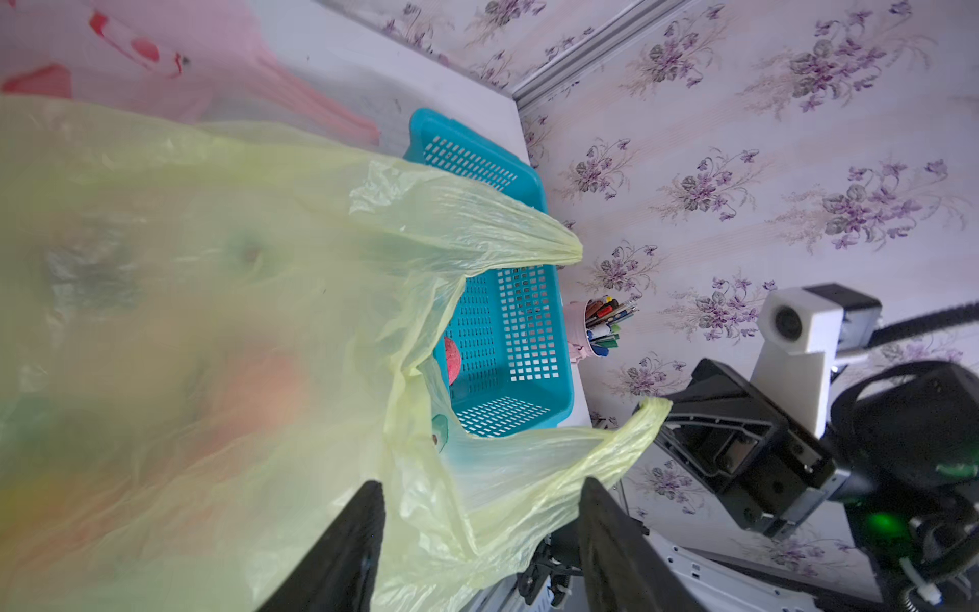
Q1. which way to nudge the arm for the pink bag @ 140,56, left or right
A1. Left

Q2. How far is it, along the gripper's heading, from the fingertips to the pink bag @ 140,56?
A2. Approx. 10.3 inches

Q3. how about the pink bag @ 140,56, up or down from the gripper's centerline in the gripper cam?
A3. Up

